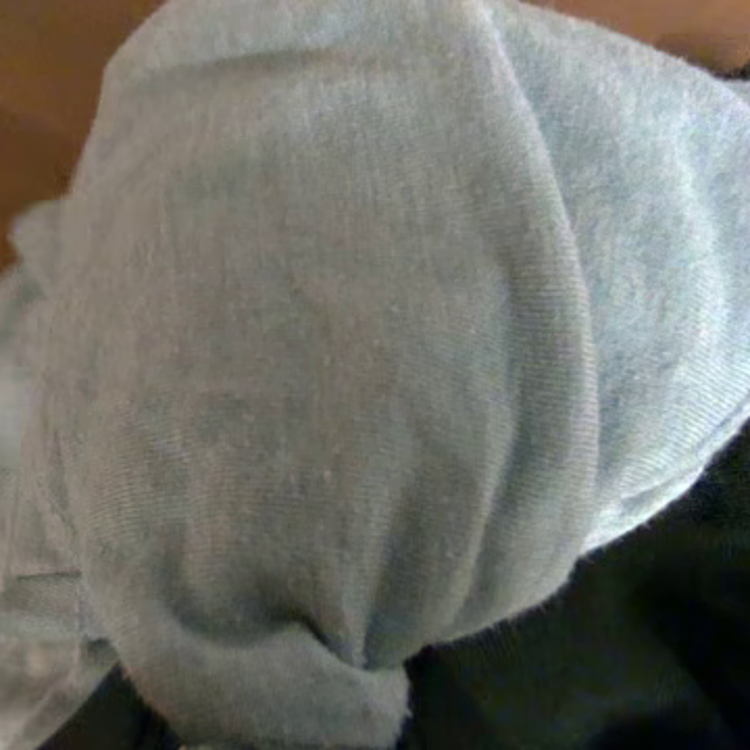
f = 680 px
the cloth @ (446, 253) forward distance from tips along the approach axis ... 0.02m
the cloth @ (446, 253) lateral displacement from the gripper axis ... Right 0.02m
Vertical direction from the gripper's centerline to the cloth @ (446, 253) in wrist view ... Up
